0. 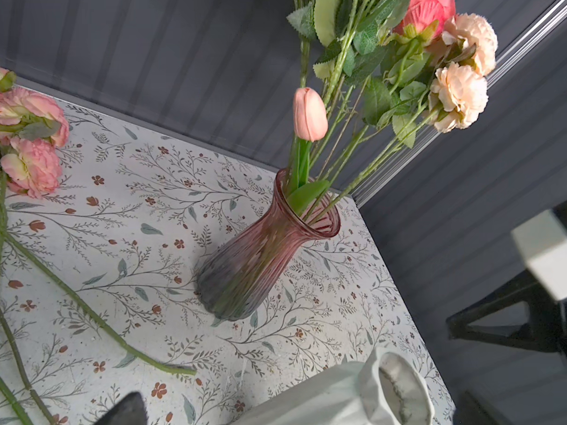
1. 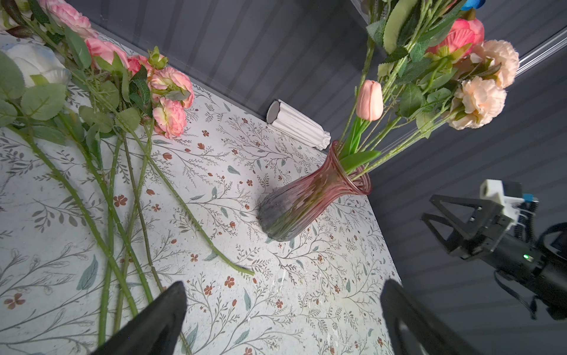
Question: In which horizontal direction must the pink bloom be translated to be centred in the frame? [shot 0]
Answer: right

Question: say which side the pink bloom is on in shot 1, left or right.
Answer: left

